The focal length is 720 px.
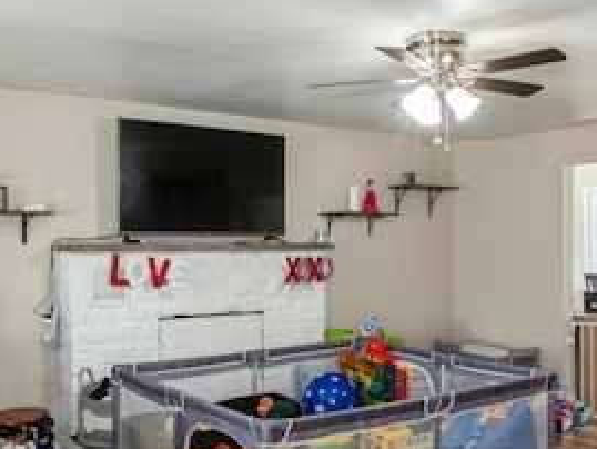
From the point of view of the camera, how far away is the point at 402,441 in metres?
3.52

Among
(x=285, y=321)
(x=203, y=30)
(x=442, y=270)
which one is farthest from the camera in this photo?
(x=442, y=270)

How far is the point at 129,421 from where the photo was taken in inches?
150

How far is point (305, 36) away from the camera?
128 inches

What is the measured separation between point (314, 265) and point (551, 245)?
2059 mm

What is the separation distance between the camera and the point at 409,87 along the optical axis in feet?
14.5

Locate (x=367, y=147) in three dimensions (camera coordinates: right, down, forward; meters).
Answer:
(0.59, -0.65, 6.19)

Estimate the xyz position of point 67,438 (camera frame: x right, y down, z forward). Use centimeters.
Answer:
(-139, 129, 438)

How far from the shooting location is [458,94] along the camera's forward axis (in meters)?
3.21

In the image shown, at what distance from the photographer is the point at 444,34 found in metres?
3.03

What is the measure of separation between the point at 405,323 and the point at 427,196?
1175mm

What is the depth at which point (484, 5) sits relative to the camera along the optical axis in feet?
9.07

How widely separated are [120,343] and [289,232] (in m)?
1.76

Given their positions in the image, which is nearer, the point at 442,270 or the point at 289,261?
the point at 289,261

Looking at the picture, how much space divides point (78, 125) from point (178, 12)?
6.70ft

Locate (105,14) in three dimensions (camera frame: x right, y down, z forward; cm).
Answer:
(-78, -85, 297)

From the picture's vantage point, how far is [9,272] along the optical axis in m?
4.48

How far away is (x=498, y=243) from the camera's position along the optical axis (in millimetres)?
6348

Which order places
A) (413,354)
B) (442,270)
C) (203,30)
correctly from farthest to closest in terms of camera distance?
(442,270)
(413,354)
(203,30)

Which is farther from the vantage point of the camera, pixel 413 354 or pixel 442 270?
pixel 442 270

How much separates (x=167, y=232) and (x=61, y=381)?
45.1 inches

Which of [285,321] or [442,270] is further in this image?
[442,270]

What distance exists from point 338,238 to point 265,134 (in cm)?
118
